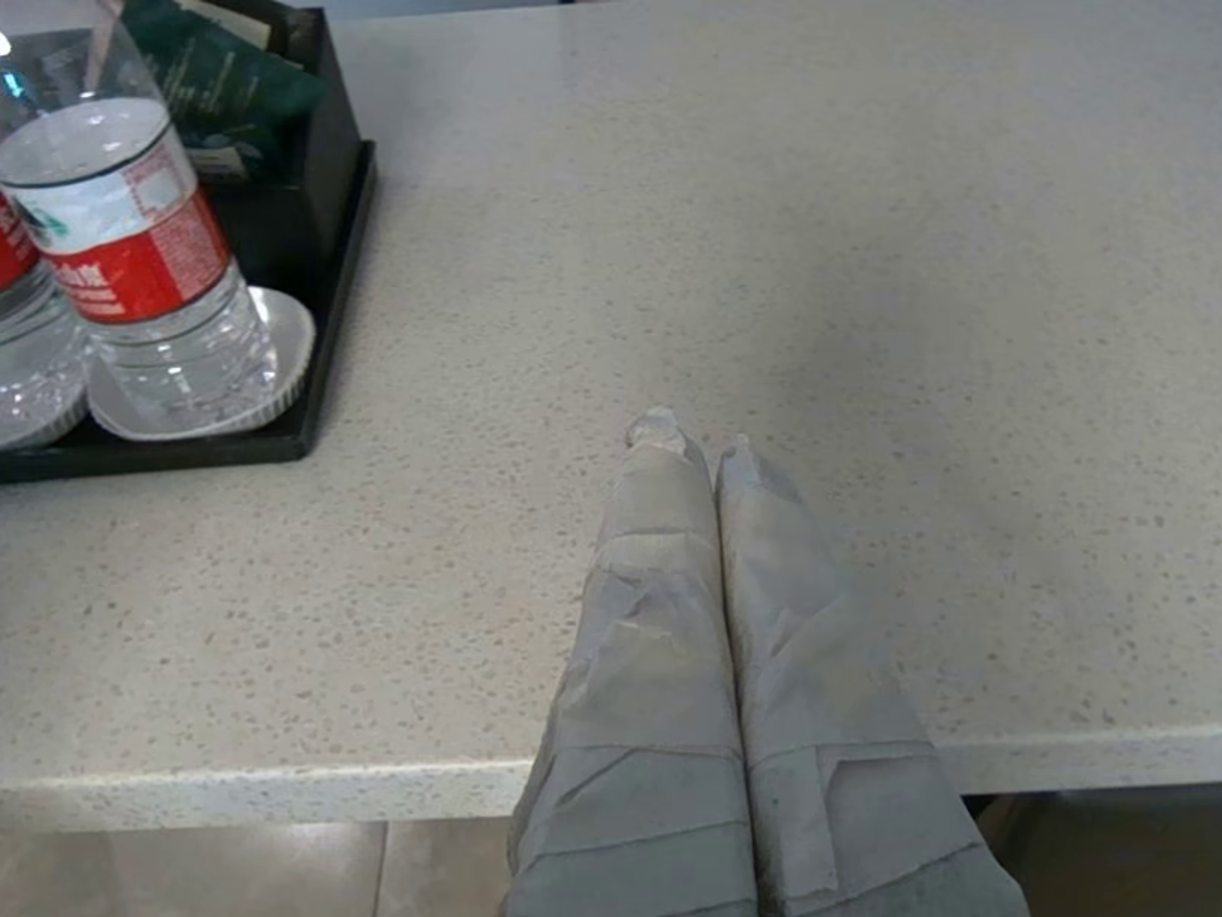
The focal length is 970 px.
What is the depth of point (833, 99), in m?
0.514
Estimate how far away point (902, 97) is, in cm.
51.2
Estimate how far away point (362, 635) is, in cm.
30.9
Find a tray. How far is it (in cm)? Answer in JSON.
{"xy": [88, 454], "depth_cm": 35.2}
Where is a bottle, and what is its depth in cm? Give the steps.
Pixel: (68, 117)
Edge pixels: (34, 240), (192, 168)
Apparent size = √((192 − 34)² + (240 − 168)²) = 174 px
Physical size ≈ 5.9 cm
Depth = focal length × physical size ÷ apparent size = 970 × 5.9 ÷ 174 = 32.9 cm
